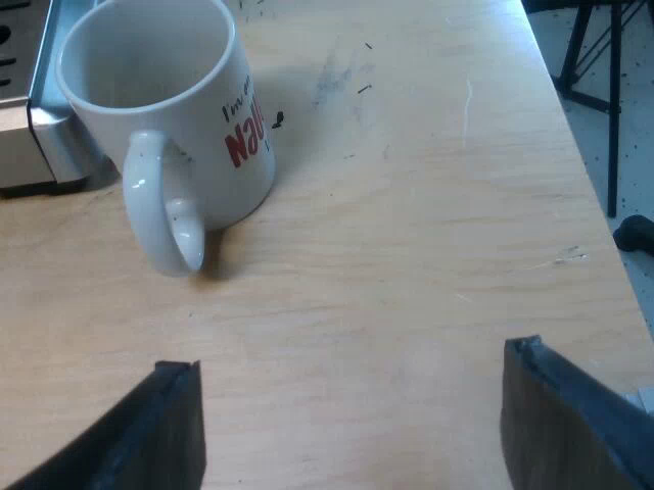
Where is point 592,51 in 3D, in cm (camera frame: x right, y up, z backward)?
(56.2, 45.1, -138.5)

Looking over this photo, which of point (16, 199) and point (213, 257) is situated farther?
point (16, 199)

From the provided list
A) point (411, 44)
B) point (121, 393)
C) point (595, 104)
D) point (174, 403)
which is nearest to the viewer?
point (174, 403)

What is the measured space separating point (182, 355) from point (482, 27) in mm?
277

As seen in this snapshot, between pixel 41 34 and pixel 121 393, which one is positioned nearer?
pixel 121 393

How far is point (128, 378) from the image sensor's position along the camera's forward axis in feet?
0.992

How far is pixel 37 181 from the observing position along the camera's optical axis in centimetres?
35.5

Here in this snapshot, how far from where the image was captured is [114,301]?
326 millimetres

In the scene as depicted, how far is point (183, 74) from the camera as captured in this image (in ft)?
1.118

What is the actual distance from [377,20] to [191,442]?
0.367m

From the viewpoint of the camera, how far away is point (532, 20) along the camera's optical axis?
59.61 inches

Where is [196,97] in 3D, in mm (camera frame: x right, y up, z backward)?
(-60, 68, -269)

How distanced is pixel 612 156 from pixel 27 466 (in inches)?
46.34

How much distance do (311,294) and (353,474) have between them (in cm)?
9.0

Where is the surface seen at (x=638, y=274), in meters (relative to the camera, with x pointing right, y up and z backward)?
(0.546, -0.032, -1.140)

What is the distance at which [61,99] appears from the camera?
0.333m

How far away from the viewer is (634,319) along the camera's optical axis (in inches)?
11.46

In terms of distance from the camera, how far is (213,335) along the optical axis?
310 mm

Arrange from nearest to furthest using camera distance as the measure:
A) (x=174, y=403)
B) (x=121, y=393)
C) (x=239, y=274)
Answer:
(x=174, y=403) < (x=121, y=393) < (x=239, y=274)

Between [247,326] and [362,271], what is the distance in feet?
0.211

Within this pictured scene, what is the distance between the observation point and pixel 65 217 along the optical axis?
358 mm

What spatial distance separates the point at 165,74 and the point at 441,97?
160 millimetres

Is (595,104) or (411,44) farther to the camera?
(595,104)
